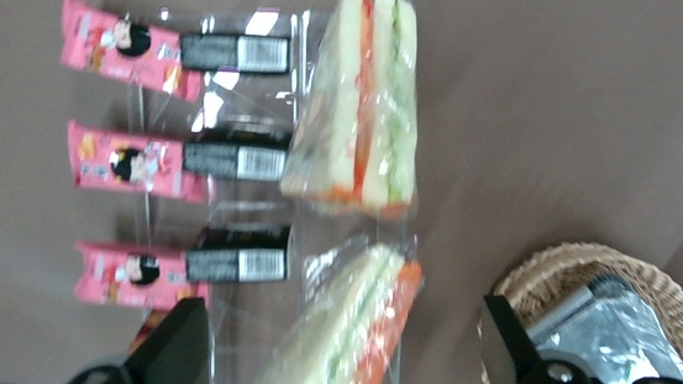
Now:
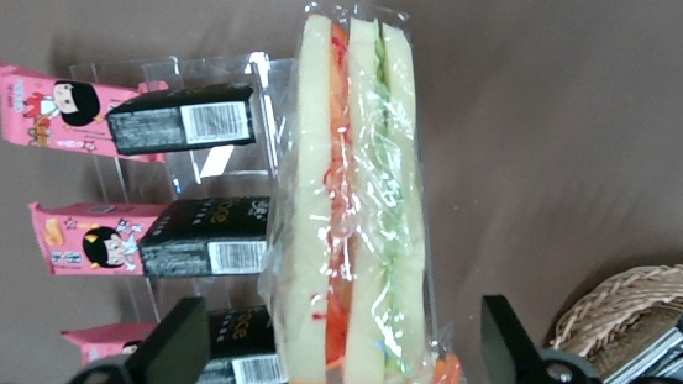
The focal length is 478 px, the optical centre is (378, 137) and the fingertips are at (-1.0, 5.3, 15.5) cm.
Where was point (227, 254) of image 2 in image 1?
[252, 161]
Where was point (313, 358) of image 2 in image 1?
[346, 175]
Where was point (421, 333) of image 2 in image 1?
[412, 183]
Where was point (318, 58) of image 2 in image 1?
[353, 9]
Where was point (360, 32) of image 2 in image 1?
out of view
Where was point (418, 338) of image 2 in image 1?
[410, 185]
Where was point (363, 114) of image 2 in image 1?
[383, 46]
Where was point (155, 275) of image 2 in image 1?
[191, 172]
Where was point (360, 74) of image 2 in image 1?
[381, 24]
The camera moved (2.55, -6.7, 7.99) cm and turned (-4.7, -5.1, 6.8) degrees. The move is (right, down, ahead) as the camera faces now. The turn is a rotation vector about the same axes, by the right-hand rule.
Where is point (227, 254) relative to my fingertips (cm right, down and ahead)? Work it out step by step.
Match in image 1: (252, 161)
Lens distortion: small
Without the rotation = (252, 161) rotated by (4.7, 5.1, -6.8) degrees = (298, 134)
Parallax in y = 134 - 254 = -120 px
Pixels from centre = 134 - 137 = -3 px
Depth = (focal length × move down - pixels from centre × move ahead) / parallax = (478 × (-6.7) - (-3) × 7.99) / (-120) = (-3202.6 - (-23.97)) / (-120) = -3178.63 / (-120) = 26.5 cm
Right of the camera = (x - centre x) × depth / focal length = (227 - 378) × 26.5 / 478 = -8.4 cm
Down from the camera = (y - centre y) × depth / focal length = (254 - 137) × 26.5 / 478 = 6.5 cm
From the fingertips = (right, down, depth) - fingertips = (-8.4, 6.5, 26.5) - (-1.0, 5.3, 15.5) = (-7.4, 1.2, 11.0) cm
Would the fingertips close on that exact spot? no
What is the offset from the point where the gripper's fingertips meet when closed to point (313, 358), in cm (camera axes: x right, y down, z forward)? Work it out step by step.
Match in image 1: (346, 175)
Lens distortion: small
Without the rotation = (346, 175) rotated by (4.7, 5.1, -6.8) degrees = (391, 137)
Parallax in y = 137 - 358 = -221 px
Pixels from centre = 137 - 137 = 0 px
Depth = (focal length × move down - pixels from centre × move ahead) / parallax = (478 × (-6.7) - 0 × 7.99) / (-221) = (-3202.6 - 0) / (-221) = -3202.6 / (-221) = 14.5 cm
Right of the camera = (x - centre x) × depth / focal length = (313 - 378) × 14.5 / 478 = -2.0 cm
Down from the camera = (y - centre y) × depth / focal length = (358 - 137) × 14.5 / 478 = 6.7 cm
From the fingertips = (right, down, depth) - fingertips = (-2.0, 6.7, 14.5) - (-1.0, 5.3, 15.5) = (-1.0, 1.4, -1.0) cm
Would the fingertips close on that exact spot? maybe
